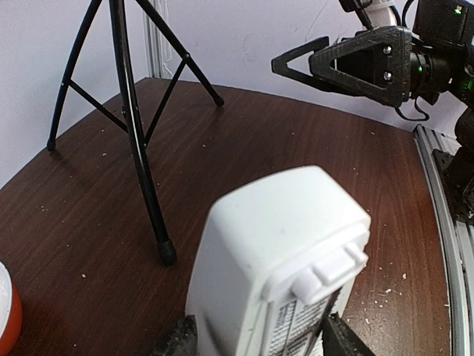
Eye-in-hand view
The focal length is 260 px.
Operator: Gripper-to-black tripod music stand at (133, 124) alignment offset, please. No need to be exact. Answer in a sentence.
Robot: You'd go 123 mm to the left and 53 mm up.
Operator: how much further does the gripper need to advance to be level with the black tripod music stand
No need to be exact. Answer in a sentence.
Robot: The black tripod music stand is 170 mm ahead.
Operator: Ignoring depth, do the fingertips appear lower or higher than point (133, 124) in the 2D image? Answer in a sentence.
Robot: The fingertips are lower in the 2D image.
